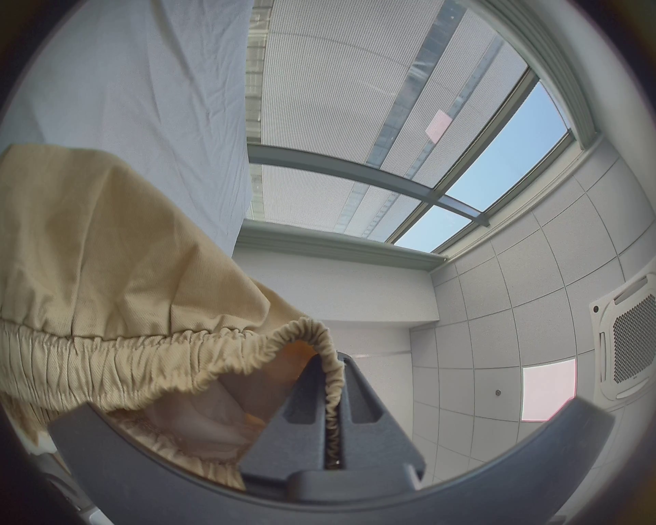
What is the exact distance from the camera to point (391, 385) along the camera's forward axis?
7.696 feet

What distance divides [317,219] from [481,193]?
1815 millimetres

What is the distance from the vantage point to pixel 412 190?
138.2cm

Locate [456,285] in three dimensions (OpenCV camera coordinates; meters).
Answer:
(1.777, 0.308, 2.095)

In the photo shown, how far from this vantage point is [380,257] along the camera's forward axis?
7.300 ft

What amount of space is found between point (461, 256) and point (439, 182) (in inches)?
48.43

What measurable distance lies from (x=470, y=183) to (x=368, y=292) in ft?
5.57

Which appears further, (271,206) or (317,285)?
(317,285)

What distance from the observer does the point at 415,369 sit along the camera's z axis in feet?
8.18

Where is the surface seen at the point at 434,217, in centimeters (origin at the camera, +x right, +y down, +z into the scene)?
(122.8, -51.9, 181.2)

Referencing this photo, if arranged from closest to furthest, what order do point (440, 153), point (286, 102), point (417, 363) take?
1. point (286, 102)
2. point (440, 153)
3. point (417, 363)

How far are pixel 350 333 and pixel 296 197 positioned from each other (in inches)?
78.61

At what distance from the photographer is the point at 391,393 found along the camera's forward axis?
90.45 inches

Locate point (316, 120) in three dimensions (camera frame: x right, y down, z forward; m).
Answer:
(-0.078, -0.965, 1.002)

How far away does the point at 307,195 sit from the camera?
1511 mm

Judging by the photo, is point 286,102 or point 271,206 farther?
point 271,206

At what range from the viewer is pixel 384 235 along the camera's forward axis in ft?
6.96

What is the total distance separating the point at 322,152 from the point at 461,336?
260.5 centimetres

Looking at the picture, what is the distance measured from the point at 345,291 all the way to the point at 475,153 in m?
1.92

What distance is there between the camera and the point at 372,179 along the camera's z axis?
4.229ft

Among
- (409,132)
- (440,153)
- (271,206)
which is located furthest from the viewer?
(271,206)

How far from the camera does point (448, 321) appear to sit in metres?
2.13
